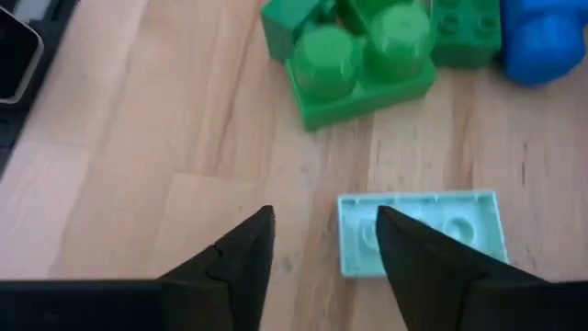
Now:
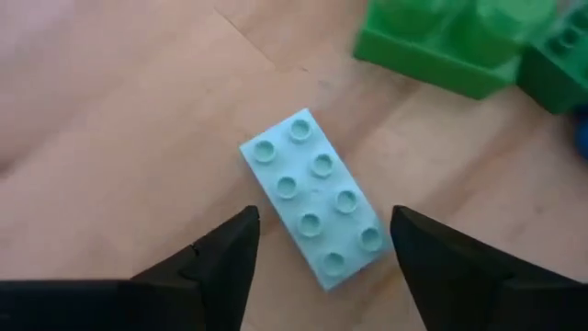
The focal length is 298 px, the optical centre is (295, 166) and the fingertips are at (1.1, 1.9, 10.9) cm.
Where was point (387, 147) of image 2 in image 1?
[386, 181]
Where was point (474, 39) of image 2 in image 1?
[388, 67]
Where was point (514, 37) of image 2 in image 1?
[415, 53]
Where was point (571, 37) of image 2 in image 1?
[453, 19]
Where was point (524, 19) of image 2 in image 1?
[414, 39]
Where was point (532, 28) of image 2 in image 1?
[424, 39]
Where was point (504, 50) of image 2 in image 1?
[417, 62]
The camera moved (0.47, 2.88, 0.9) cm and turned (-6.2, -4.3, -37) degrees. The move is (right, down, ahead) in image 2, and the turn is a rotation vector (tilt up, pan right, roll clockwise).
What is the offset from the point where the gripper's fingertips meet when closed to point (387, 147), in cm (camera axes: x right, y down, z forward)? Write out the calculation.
In image 1: (386, 181)
Lens distortion: small
Without the rotation = (386, 181) rotated by (6.2, 4.3, 37) degrees = (391, 210)
Disparity in y = 210 − 147 = 63 px
Pixels from centre = 210 − 166 = 44 px
Depth = (focal length × move down − pixels from centre × move ahead) / disparity = (298 × 2.88 − 44 × 0.9) / 63 = (858.24 − 39.6) / 63 = 818.64 / 63 = 13.0 cm
Right of the camera = (x − centre x) × depth / focal length = (387 − 295) × 13.0 / 298 = 4.0 cm
Down from the camera = (y − centre y) × depth / focal length = (147 − 166) × 13.0 / 298 = -0.8 cm
From the fingertips = (right, down, depth) − fingertips = (4.0, -0.8, 13.0) − (1.1, 1.9, 10.9) = (2.9, -2.7, 2.1) cm
If I closed now, would that point be between the fingertips? no
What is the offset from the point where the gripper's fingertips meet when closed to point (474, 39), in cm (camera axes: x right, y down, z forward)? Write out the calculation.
In image 1: (388, 67)
Lens distortion: small
Without the rotation = (388, 67) rotated by (6.2, 4.3, 37) degrees = (469, 118)
Disparity in y = 118 − 39 = 79 px
Pixels from centre = 118 − 166 = -48 px
Depth = (focal length × move down − pixels from centre × move ahead) / disparity = (298 × 2.88 − (-48) × 0.9) / 79 = (858.24 − (-43.2)) / 79 = 901.44 / 79 = 11.4 cm
Right of the camera = (x − centre x) × depth / focal length = (474 − 295) × 11.4 / 298 = 6.8 cm
Down from the camera = (y − centre y) × depth / focal length = (39 − 166) × 11.4 / 298 = -4.9 cm
From the fingertips = (right, down, depth) − fingertips = (6.8, -4.9, 11.4) − (1.1, 1.9, 10.9) = (5.7, -6.8, 0.5) cm
If I closed now, would that point be between the fingertips? no
